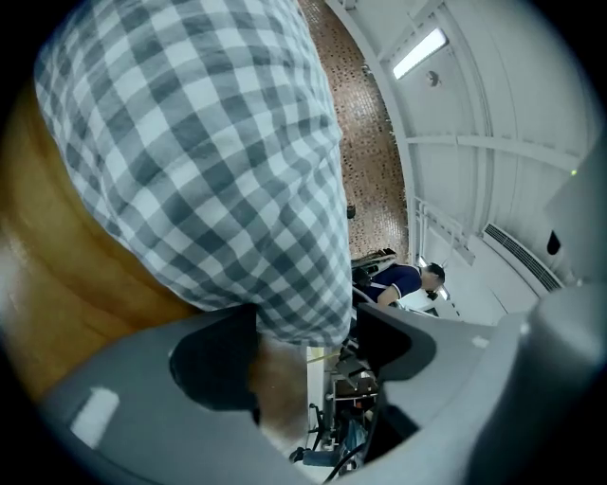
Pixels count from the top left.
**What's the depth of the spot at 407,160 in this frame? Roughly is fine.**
2.4 meters

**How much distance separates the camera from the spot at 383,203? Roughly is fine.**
2.9 meters

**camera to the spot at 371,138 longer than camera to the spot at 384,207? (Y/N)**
N

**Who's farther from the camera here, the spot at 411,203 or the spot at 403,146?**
The spot at 411,203

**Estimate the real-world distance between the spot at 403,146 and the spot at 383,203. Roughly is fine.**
1.3 meters

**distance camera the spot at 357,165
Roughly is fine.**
2.5 meters

